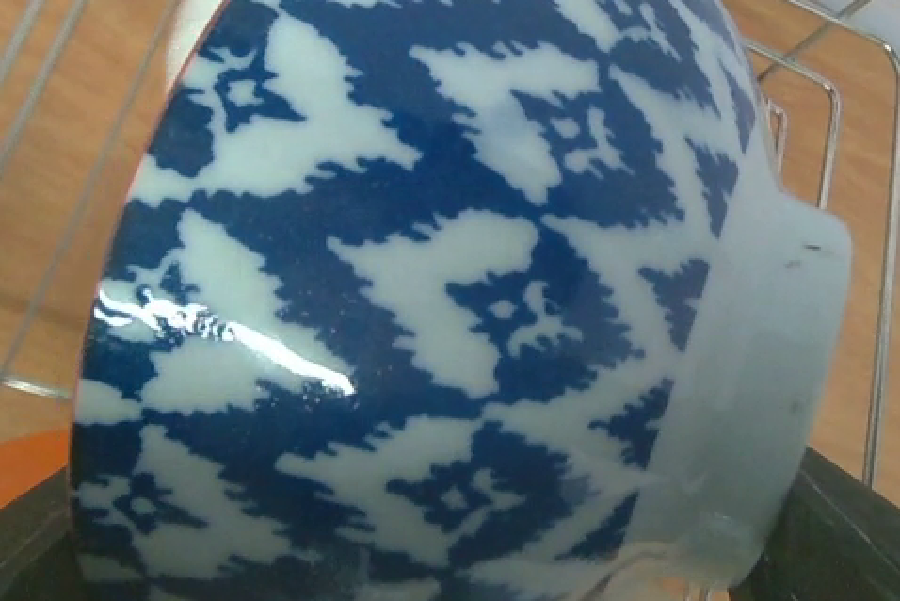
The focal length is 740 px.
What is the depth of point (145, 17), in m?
0.28
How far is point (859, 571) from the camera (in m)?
0.07
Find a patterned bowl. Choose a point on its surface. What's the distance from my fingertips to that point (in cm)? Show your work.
Where the fingertips would meet: pixel (451, 457), depth ≈ 9.5 cm
Patterned bowl: pixel (471, 298), depth ≈ 5.9 cm
Ahead = object depth − fingertip depth = 5.9 − 9.5 = -3.6 cm
Right of the fingertips ≈ 0.1 cm
Down from the fingertips ≈ -2.6 cm
Total distance = √(ahead² + right² + down²) = √((-3.6)² + 0.1² + (-2.6)²) = 4.4 cm
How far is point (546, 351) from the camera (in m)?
0.06
